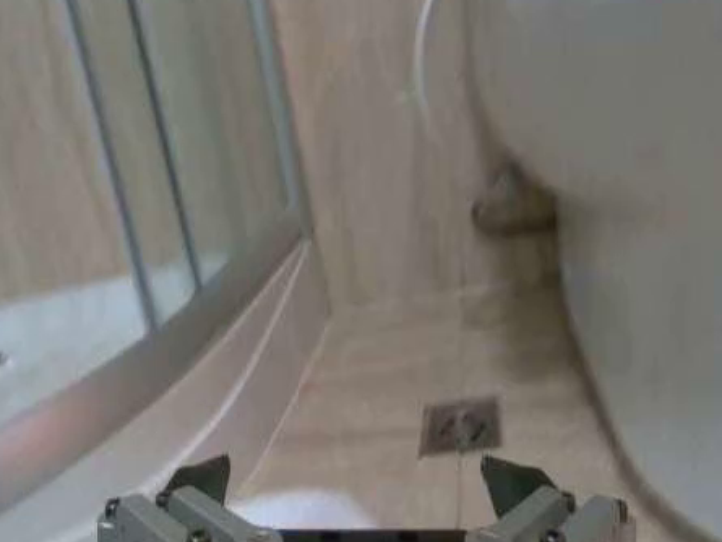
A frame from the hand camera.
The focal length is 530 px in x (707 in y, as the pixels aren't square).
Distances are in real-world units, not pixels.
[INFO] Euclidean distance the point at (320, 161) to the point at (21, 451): 61.4 cm.
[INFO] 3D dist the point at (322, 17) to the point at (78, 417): 63.2 cm.
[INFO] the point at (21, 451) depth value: 47.5 cm.
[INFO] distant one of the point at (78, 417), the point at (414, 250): The point at (414, 250).
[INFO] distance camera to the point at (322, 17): 91.1 cm.
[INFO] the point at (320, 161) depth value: 96.2 cm.
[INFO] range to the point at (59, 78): 99.8 cm.
